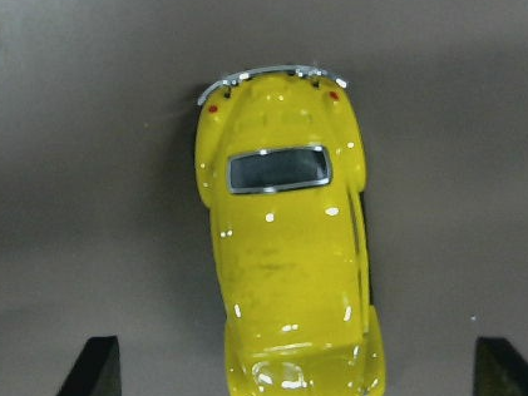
The lateral and vertical move bringing the gripper in line with the yellow beetle car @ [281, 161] is 0.3cm left and 5.4cm up.
The camera depth at the yellow beetle car is 14.9cm.
